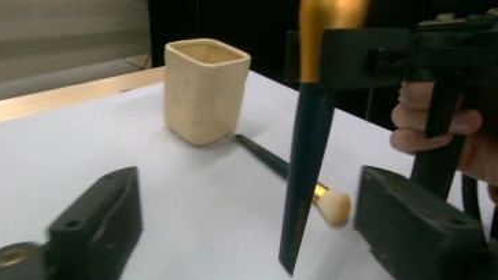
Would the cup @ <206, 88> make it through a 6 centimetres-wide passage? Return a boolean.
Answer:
False
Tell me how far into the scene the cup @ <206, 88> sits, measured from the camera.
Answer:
Its depth is about 32.8 centimetres.
